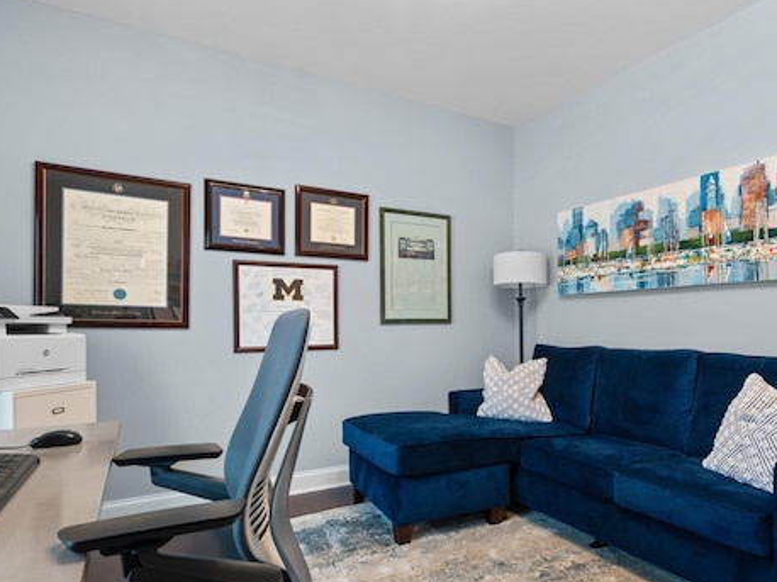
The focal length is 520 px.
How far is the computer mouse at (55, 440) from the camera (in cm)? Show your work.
Edges: (28, 443), (82, 437)
Real size: about 13.9 cm
Size in pixels = sqrt((82 - 28)^2 + (443 - 437)^2) = 54 px
Depth = focal length * real size / size in pixels = 520 * 13.9 / 54 = 133.9 cm
